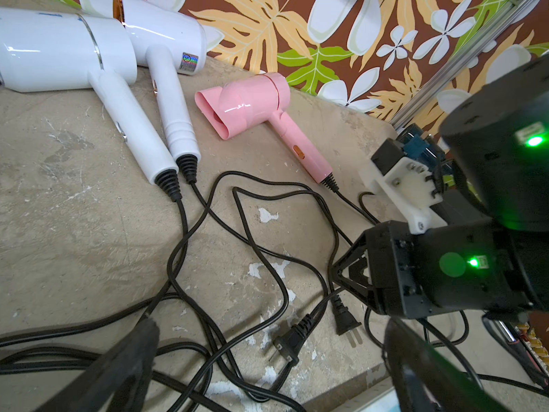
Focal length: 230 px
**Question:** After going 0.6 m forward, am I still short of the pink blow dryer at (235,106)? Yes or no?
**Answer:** no

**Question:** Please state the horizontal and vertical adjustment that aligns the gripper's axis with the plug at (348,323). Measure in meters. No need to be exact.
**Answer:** In the gripper's own frame, pointing the fingers straight at the plug at (348,323) calls for a shift of 0.09 m to the right and 0.15 m down.

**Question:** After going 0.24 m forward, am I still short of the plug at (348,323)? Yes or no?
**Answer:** no

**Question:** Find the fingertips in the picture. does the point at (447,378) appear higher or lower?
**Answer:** In the picture, the point at (447,378) appears lower than the fingertips.

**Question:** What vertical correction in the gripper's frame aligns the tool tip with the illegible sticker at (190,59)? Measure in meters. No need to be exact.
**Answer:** For the arm to point straight at the illegible sticker at (190,59), its up/down shift in the end effector's frame is 0.11 m up.

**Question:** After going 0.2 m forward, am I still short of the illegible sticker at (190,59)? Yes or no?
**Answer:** yes

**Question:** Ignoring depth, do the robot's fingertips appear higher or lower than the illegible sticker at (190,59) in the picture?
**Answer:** The robot's fingertips are lower in the picture.

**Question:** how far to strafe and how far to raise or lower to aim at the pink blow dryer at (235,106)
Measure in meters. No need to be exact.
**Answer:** It needs 0.05 m to the left and 0.05 m up.

